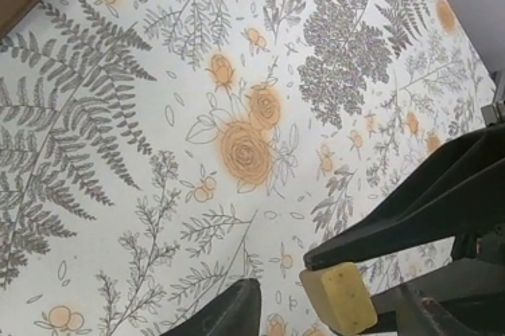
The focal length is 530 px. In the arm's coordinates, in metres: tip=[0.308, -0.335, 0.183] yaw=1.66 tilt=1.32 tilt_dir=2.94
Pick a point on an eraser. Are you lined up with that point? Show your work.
Eraser: at (340, 299)
Where the gripper would land if lowered vertically: (84, 333)
Offset right in the image ≈ 0.016 m
Offset up in the image ≈ 0.002 m
Image right, in the arm's axes = (cos(yaw), sin(yaw)) = (cos(1.66), sin(1.66)) = (-0.089, 0.996)
Image up, in the arm's axes = (-sin(yaw), cos(yaw)) = (-0.996, -0.089)
Move = offset right × image right + offset up × image up = 0.016 × (-0.089, 0.996) + 0.002 × (-0.996, -0.089) = (-0.003, 0.016) m
New position = tip + move = (0.308, -0.335) + (-0.003, 0.016) = (0.305, -0.319) m
Distance to move = √((-0.003)² + 0.016²) = 0.016 m
Lined up (within 0.02 m)? 0.016 < 0.02, so yes
